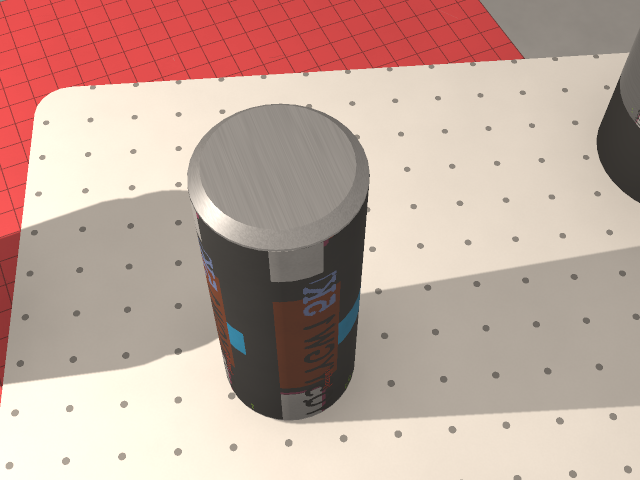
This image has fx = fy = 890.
Guess how far the can at [282, 252] is from the lens.
Options: 36 centimeters | 16 centimeters | 24 centimeters | 54 centimeters
Answer: 24 centimeters
I want to know how far the spot at [4, 319] is from the camera.
Options: 24 centimeters | 38 centimeters
Answer: 38 centimeters
Tell me how far into the scene the spot at [152, 225] sits, measured from the camera.
Options: 19 centimeters | 28 centimeters | 40 centimeters | 58 centimeters
Answer: 40 centimeters
Would you say the spot at [482, 175] lies more than 30 centimeters from where the camera is?
Options: No | Yes
Answer: Yes
